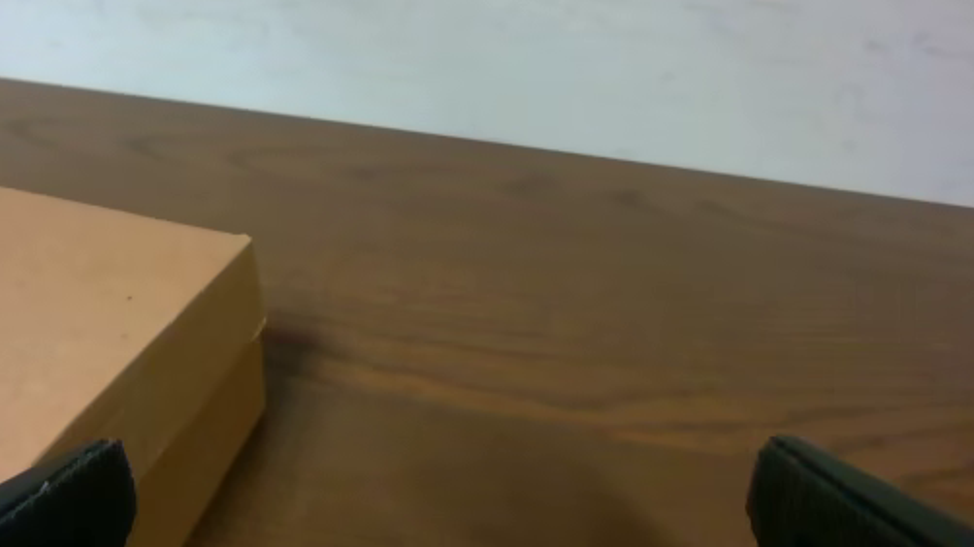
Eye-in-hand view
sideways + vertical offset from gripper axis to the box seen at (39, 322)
left 0.121 m / down 0.029 m
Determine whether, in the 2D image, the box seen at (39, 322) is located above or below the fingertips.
above
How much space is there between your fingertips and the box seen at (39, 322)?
roughly 0.157 m
